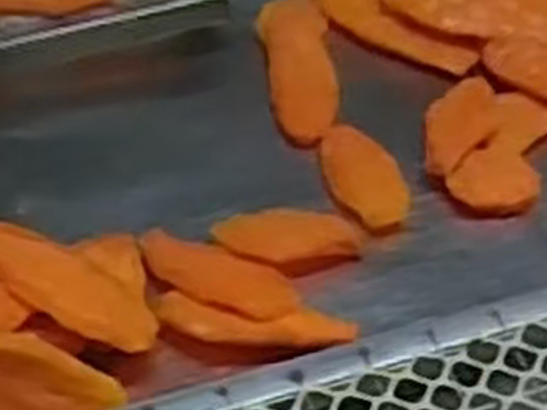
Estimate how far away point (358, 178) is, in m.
0.696
